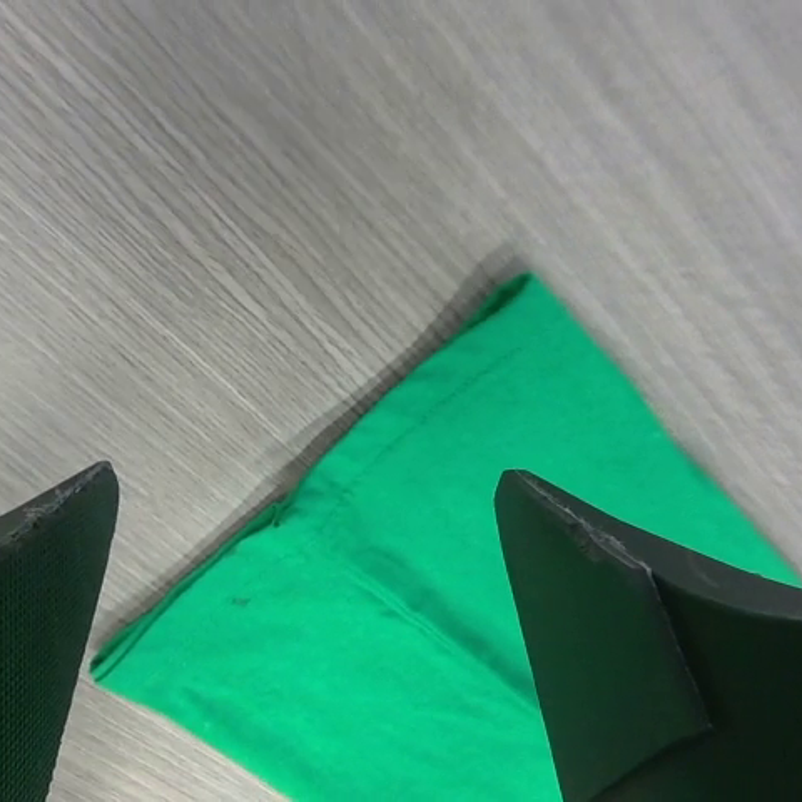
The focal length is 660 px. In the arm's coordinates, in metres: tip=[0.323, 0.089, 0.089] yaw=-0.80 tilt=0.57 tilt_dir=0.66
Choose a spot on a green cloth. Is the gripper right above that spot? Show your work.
Green cloth: pixel (343, 650)
Where the gripper would land: (298, 389)
Offset right in the image ~ 0.017 m
Offset up in the image ~ -0.109 m
Image right, in the arm's axes = (cos(yaw), sin(yaw)) = (cos(-0.80), sin(-0.80)) = (0.697, -0.717)
Image up, in the arm's axes = (-sin(yaw), cos(yaw)) = (0.717, 0.697)
Move = offset right * image right + offset up * image up = 0.017 * (0.697, -0.717) + (-0.109) * (0.717, 0.697) = (-0.066, -0.088) m
Goal = tip + move = (0.323, 0.089) + (-0.066, -0.088) = (0.257, 0.001) m
Distance to move = sqrt((-0.066)**2 + (-0.088)**2) = 0.110 m
Lined up (within 0.02 m)? 0.110 >= 0.02, so no
